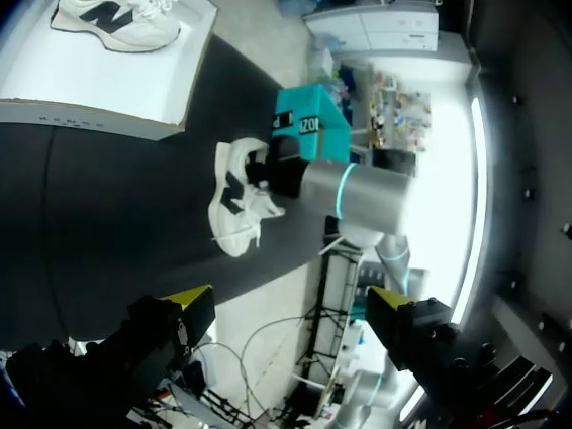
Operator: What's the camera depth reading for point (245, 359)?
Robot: about 6.3 feet
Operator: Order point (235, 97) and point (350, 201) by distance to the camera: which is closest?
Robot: point (350, 201)
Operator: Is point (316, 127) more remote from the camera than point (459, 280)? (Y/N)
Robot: N
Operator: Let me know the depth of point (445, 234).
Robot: about 8.4 feet
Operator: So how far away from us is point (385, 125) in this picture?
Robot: about 9.6 feet
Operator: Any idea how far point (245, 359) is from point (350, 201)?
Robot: about 7.7 feet
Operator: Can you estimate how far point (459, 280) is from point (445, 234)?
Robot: about 2.6 feet
